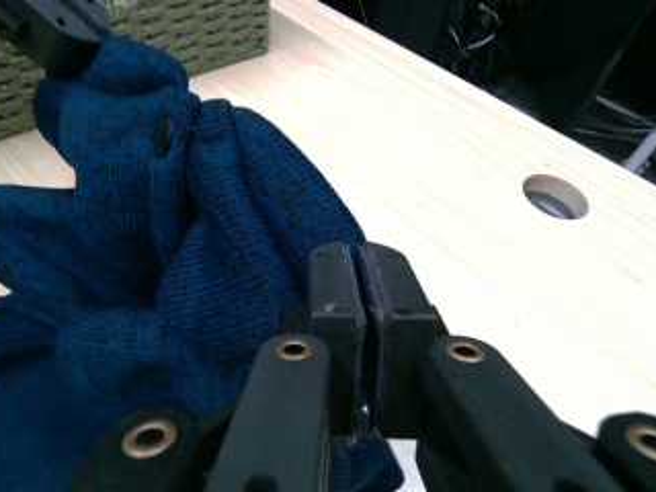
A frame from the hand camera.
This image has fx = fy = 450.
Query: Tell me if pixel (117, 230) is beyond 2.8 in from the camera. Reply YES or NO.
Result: YES
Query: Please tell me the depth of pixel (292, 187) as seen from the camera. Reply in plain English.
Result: Looks like 4.5 in.
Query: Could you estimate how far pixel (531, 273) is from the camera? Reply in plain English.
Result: Pixel (531, 273) sits about 11.5 in away.
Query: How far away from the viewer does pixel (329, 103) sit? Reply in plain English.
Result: Looks like 15.0 in.
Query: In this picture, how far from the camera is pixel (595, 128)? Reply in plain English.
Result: The depth is 74.4 in.
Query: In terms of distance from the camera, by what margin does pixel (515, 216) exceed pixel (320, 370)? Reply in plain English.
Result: 10.2 in more distance.
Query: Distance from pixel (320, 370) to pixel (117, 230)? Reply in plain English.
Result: Roughly 2.9 in.
